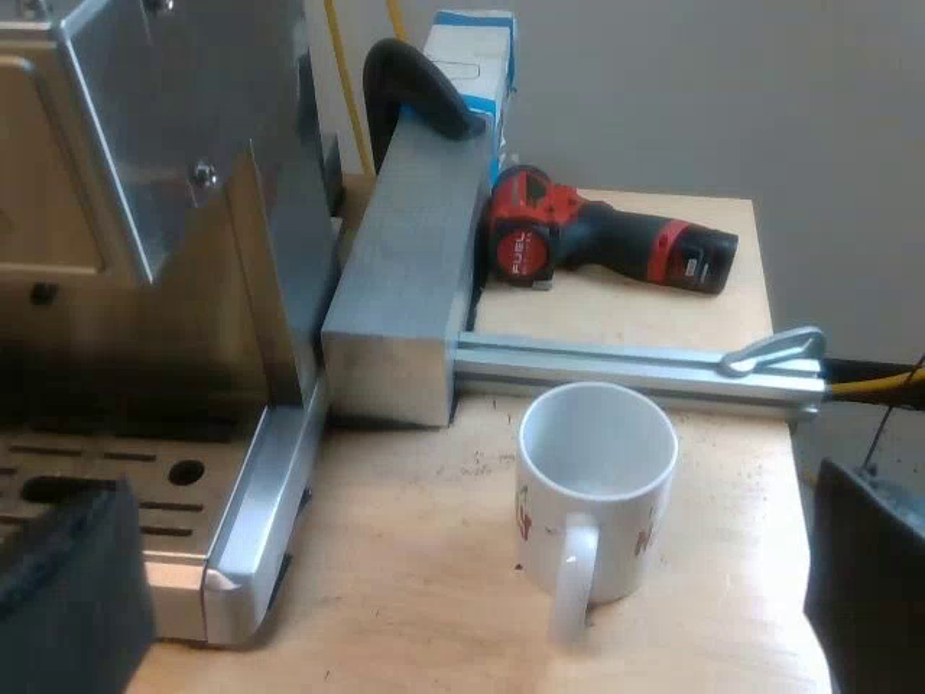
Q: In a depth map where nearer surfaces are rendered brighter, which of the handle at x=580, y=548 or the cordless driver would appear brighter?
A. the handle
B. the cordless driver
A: A
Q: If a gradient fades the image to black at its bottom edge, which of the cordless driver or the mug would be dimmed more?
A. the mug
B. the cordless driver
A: A
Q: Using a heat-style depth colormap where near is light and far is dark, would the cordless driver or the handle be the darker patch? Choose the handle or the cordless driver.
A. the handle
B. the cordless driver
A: B
